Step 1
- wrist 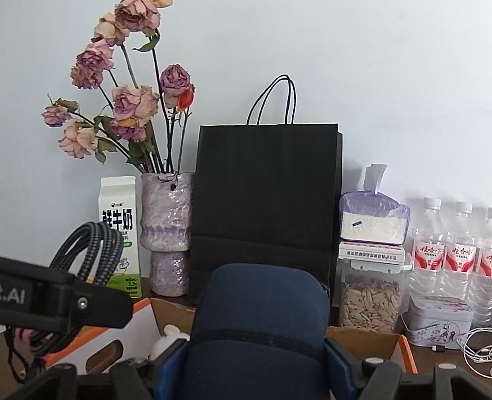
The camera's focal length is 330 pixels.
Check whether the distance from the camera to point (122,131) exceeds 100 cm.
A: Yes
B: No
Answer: B: No
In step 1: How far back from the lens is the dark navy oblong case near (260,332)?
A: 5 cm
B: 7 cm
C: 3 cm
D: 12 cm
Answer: D: 12 cm
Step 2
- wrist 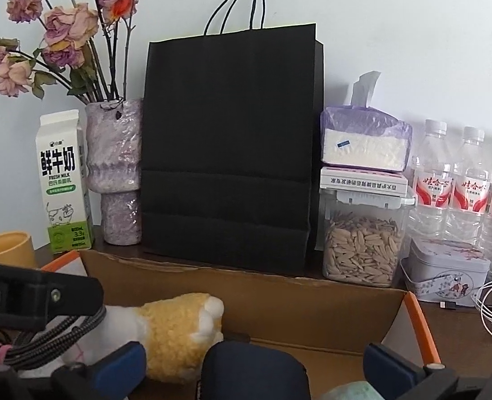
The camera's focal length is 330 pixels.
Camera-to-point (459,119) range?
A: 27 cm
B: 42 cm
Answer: B: 42 cm
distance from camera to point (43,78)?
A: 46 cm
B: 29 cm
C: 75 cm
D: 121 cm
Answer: A: 46 cm
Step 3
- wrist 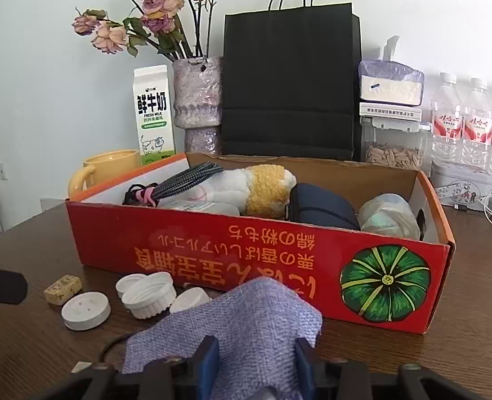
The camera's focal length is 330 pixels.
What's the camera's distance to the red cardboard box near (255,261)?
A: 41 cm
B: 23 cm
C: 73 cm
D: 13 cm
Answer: B: 23 cm
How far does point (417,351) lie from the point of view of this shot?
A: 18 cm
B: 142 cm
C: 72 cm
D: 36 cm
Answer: A: 18 cm
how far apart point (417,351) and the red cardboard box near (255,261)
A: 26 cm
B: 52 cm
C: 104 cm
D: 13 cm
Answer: D: 13 cm
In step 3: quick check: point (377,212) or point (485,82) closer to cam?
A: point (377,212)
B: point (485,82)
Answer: A: point (377,212)
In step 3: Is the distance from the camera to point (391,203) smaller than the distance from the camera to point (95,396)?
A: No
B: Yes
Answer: A: No
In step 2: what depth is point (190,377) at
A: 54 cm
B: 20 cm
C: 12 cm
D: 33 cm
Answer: B: 20 cm
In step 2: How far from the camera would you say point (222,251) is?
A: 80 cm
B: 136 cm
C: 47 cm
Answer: C: 47 cm
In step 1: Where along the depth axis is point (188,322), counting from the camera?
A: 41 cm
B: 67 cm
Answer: A: 41 cm
